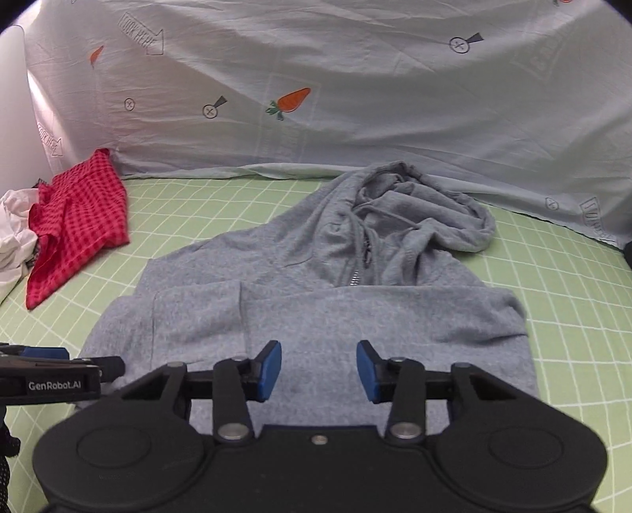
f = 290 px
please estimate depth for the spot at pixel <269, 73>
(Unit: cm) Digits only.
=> 35.9
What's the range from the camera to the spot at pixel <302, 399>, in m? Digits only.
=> 0.174
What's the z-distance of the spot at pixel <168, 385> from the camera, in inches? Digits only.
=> 2.8
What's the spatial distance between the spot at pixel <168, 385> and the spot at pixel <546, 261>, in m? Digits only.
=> 0.410
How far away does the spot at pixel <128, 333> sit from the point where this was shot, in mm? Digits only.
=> 201
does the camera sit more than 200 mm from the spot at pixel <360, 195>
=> yes
